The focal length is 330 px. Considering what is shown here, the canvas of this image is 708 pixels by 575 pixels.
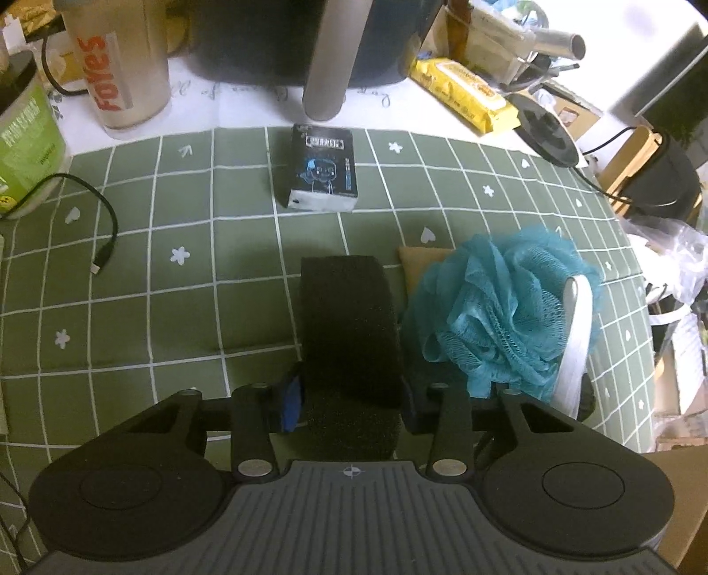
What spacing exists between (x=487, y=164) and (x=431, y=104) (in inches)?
4.03

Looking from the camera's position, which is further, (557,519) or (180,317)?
(180,317)

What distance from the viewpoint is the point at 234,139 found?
24.8cm

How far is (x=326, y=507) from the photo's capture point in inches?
1.97

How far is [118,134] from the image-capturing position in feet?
0.710

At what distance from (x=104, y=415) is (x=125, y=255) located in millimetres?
111

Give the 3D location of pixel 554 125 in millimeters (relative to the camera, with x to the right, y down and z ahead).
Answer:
(314, -262, 386)

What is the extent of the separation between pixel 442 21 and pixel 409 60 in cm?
12.7

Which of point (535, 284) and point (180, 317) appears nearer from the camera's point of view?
point (535, 284)

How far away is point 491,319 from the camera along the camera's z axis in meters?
0.151

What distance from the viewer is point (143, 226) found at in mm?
202

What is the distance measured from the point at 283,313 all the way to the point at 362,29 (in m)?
0.216

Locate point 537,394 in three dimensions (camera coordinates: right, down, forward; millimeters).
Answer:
(103, 55, 154)

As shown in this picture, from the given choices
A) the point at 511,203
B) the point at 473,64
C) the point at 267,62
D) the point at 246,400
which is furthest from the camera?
the point at 473,64

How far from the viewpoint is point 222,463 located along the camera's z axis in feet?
0.551

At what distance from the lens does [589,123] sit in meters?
0.797

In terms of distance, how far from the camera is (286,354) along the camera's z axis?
0.667 feet

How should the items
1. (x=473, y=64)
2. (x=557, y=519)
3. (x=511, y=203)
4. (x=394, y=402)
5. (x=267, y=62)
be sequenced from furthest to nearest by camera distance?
(x=473, y=64) > (x=511, y=203) > (x=267, y=62) > (x=394, y=402) > (x=557, y=519)

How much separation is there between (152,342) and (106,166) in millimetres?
166

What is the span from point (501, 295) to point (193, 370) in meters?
0.182

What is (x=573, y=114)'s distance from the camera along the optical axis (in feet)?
2.467

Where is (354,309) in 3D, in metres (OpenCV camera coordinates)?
(0.001, 0.006, 0.142)

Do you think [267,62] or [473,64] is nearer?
[267,62]
